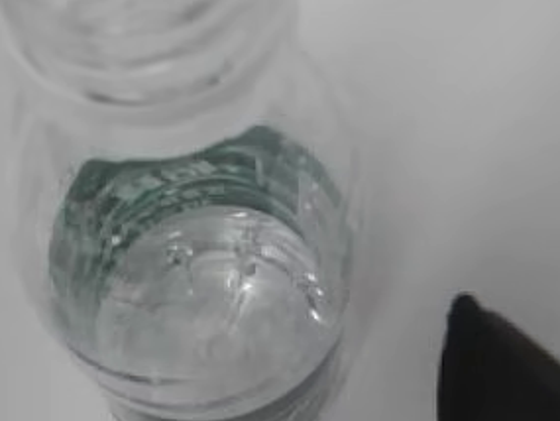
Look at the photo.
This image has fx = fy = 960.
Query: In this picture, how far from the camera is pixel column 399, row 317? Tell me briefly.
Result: Looks like 25.3 centimetres.
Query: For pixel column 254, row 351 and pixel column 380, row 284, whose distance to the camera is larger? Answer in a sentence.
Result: I think pixel column 380, row 284.
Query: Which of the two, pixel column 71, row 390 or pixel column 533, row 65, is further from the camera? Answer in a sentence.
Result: It would be pixel column 533, row 65.
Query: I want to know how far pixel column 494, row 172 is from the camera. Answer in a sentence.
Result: The camera is 27.0 centimetres from pixel column 494, row 172.
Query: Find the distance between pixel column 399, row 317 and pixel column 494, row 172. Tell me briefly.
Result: 5.0 centimetres or so.
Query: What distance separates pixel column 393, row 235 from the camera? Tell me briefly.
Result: Close to 26.2 centimetres.
